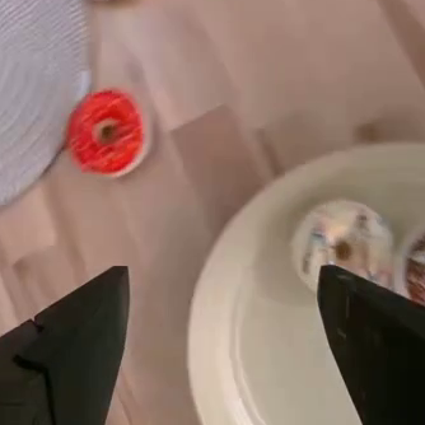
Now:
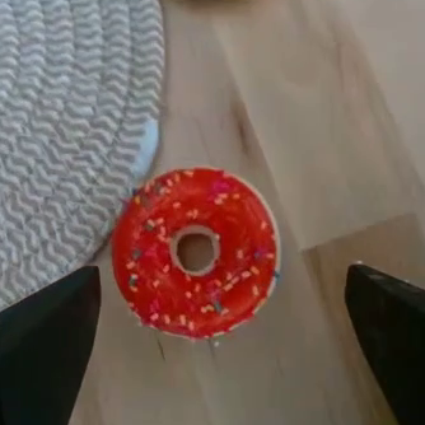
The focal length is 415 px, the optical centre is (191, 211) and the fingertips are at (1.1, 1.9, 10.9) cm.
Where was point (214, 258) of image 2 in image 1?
[118, 136]
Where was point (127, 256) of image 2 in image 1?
[71, 138]
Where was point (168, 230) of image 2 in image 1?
[92, 123]
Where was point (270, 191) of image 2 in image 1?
[151, 101]
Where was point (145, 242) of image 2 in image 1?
[81, 129]
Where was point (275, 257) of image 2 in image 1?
[142, 128]
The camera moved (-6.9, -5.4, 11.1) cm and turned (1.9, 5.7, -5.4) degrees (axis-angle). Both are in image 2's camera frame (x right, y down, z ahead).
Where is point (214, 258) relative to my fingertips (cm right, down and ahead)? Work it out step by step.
In image 1: (118, 136)
Lens distortion: small
Without the rotation = (118, 136) rotated by (-1.9, -5.7, 5.4) degrees = (82, 140)
Shift in x = 82 - 214 = -132 px
Pixels from centre = 82 - 191 = -109 px
Depth = (focal length * move right - pixels from centre * move ahead) / shift = (415 * (-6.9) - (-109) * 11.1) / (-132) = (-2863.5 - (-1209.9)) / (-132) = -1653.6 / (-132) = 12.5 cm
Right of the camera = (x - centre x) * depth / focal length = (214 - 191) * 12.5 / 415 = 0.7 cm
Down from the camera = (y - centre y) * depth / focal length = (258 - 211) * 12.5 / 415 = 1.4 cm
Offset = (right, down, depth) - fingertips = (0.7, 1.4, 12.5) - (1.1, 1.9, 10.9) = (-0.4, -0.5, 1.6) cm
Is that point where the fingertips would close? no
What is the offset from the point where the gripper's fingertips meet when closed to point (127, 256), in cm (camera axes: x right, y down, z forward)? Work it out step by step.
In image 1: (71, 138)
Lens distortion: small
Without the rotation = (71, 138) rotated by (-1.9, -5.7, 5.4) degrees = (33, 137)
Shift in y = 137 - 256 = -119 px
Pixels from centre = 137 - 211 = -74 px
Depth = (focal length * move down - pixels from centre * move ahead) / shift = (415 * (-5.4) - (-74) * 11.1) / (-119) = (-2241 - (-821.4)) / (-119) = -1419.6 / (-119) = 11.9 cm
Right of the camera = (x - centre x) * depth / focal length = (127 - 191) * 11.9 / 415 = -1.8 cm
Down from the camera = (y - centre y) * depth / focal length = (256 - 211) * 11.9 / 415 = 1.3 cm
Offset = (right, down, depth) - fingertips = (-1.8, 1.3, 11.9) - (1.1, 1.9, 10.9) = (-2.9, -0.6, 1.0) cm
Is that point where the fingertips would close? maybe
